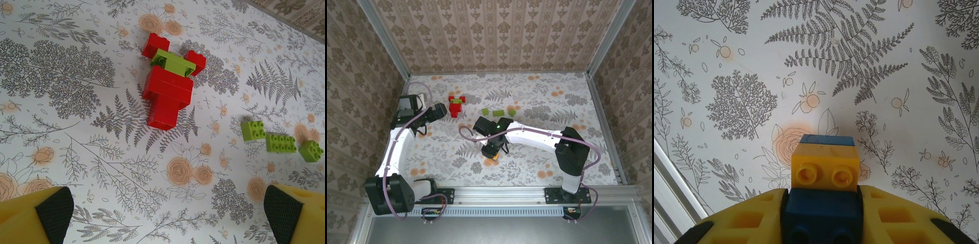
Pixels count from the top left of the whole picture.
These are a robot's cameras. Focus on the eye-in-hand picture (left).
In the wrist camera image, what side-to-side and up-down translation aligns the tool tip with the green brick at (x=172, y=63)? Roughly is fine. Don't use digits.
Right zero inches and up one inch
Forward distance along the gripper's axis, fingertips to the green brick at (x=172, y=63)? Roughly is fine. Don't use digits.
Nine inches
